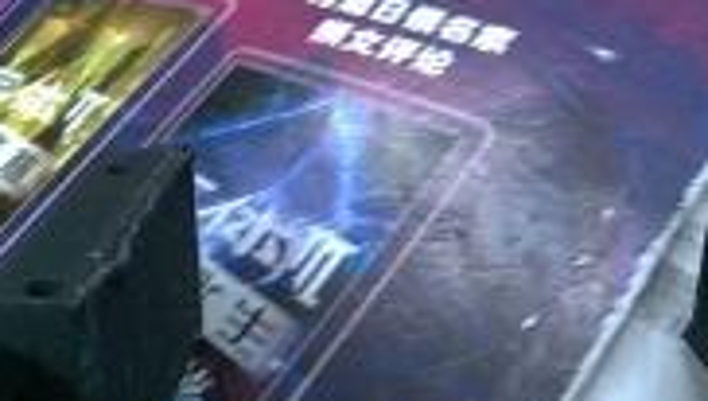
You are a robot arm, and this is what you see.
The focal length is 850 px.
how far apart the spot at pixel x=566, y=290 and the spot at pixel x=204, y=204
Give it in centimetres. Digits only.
4.8
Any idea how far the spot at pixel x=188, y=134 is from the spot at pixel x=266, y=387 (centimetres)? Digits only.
4.3
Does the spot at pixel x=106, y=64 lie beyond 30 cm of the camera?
No
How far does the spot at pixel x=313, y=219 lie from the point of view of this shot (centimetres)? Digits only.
10.3
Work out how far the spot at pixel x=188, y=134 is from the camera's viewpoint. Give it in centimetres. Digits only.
12.1
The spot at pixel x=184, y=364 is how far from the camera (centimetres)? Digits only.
9.4
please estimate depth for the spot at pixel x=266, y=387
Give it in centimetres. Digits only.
9.4
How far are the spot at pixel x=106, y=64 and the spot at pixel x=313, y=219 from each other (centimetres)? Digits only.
5.8
